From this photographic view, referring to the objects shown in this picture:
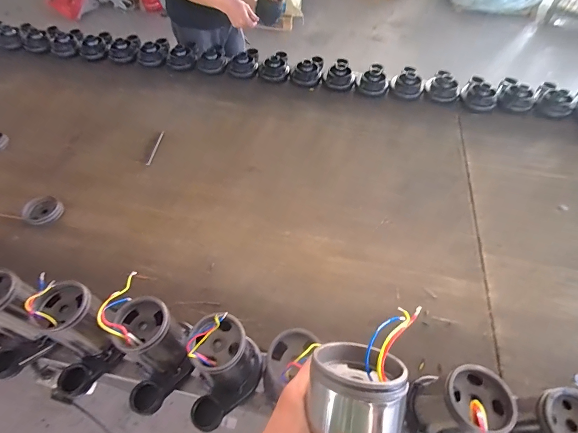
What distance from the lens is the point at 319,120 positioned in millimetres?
1149

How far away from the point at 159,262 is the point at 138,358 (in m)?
0.237

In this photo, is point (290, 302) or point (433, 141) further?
point (433, 141)

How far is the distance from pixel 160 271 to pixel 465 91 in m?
1.202

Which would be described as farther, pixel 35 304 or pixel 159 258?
pixel 159 258

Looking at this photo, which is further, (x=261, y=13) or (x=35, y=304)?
(x=261, y=13)

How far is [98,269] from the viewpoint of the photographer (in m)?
0.781

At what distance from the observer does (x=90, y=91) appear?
121.6 centimetres

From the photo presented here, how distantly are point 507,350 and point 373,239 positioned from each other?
0.367 metres

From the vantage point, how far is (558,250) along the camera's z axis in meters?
0.834

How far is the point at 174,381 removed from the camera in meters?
0.610

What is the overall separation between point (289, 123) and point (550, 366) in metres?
0.965

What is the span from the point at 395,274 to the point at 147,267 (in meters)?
0.602

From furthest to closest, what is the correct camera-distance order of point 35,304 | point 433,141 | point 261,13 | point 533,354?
1. point 261,13
2. point 433,141
3. point 533,354
4. point 35,304

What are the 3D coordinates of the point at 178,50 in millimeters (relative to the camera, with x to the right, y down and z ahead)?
(-440, -663, 1277)

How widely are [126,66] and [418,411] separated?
152.2cm

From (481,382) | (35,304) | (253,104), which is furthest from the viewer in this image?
(253,104)

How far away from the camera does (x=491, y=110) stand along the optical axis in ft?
3.778

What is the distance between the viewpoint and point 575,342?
27.48 inches

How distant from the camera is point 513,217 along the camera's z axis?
89.6 centimetres

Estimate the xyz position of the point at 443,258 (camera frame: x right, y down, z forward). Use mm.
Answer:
(381, 105, 791)

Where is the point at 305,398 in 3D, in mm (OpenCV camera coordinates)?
(16, 177, 310)

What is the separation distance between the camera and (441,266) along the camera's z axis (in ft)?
2.556
